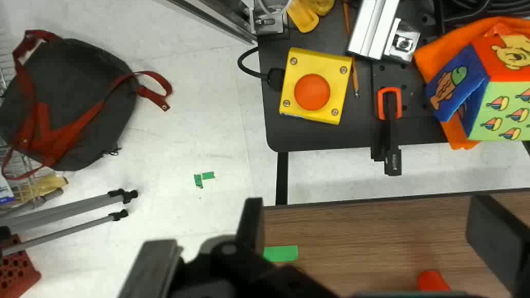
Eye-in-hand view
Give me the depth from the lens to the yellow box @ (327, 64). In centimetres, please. Approximately 42.1 centimetres.
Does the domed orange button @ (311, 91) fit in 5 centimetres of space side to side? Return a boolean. True
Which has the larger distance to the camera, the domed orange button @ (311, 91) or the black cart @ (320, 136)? The black cart.
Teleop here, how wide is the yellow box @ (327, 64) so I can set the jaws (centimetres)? Approximately 7.2 centimetres.
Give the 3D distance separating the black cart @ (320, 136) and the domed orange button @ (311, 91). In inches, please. Approximately 4.6 inches.
